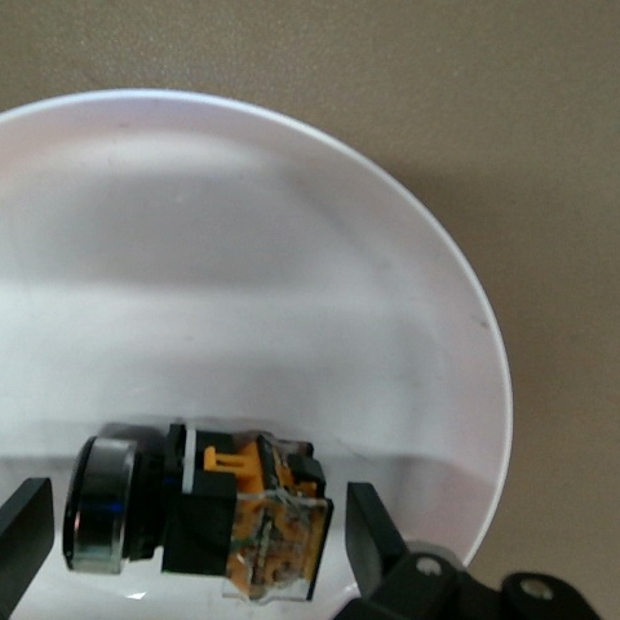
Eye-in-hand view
The distance from the fingertips to the pink plate at (x=158, y=258) is 3.2 inches.
The orange switch at (x=209, y=510) sits 4.9 inches from the camera.
